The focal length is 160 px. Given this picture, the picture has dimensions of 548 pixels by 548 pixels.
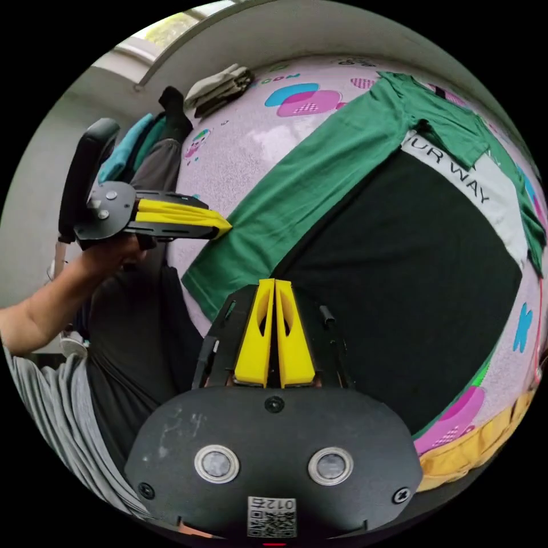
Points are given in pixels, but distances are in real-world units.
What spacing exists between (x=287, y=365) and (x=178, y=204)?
0.190 meters

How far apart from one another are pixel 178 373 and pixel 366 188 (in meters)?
0.351

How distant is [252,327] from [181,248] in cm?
25.5

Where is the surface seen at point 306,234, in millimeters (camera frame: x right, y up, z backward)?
(33, 47, -166)

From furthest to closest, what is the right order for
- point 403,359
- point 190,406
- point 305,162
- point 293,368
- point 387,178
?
point 305,162, point 387,178, point 403,359, point 293,368, point 190,406

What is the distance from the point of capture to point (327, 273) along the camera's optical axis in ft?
0.510

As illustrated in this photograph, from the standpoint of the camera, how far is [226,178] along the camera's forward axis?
0.784ft

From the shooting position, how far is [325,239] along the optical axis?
159 millimetres

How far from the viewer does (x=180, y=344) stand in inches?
8.00

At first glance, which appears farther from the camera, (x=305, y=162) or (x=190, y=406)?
(x=305, y=162)

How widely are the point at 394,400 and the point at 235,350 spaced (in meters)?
0.175

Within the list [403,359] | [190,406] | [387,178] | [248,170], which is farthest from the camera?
[248,170]

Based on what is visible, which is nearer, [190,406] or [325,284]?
[190,406]

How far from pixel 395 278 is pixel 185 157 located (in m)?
0.532

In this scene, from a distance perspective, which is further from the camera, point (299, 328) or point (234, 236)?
point (234, 236)

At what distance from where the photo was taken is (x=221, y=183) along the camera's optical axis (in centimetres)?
24.3

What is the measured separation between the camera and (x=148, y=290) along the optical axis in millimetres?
207

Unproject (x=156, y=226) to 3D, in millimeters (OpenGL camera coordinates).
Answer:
(-122, 53, -133)

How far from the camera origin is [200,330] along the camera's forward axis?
21.4 cm

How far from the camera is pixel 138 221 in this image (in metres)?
0.123

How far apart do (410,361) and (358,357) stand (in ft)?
0.182

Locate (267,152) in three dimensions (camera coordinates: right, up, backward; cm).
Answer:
(-1.2, 20.3, -21.0)

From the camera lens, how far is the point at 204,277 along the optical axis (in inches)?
8.48
